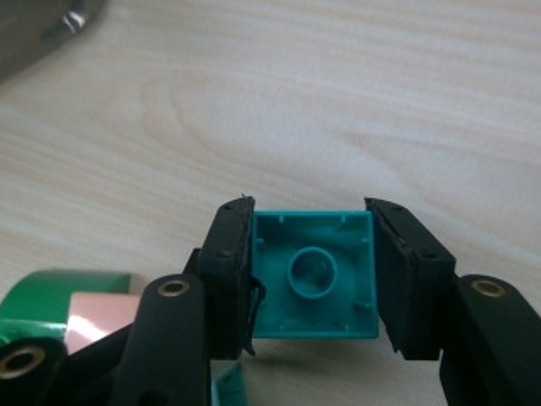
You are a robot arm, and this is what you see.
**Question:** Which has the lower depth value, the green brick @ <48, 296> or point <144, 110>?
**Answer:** The green brick @ <48, 296>, I think.

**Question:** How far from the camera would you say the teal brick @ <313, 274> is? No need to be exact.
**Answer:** I'd say 0.09 m.

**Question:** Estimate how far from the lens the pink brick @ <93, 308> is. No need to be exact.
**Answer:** Approximately 0.10 m.

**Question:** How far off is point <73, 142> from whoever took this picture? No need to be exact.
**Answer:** Point <73, 142> sits about 0.15 m away.

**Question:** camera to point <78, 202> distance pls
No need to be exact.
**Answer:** Close to 0.14 m.

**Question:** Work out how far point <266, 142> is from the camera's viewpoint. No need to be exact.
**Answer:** It's 0.14 m away.

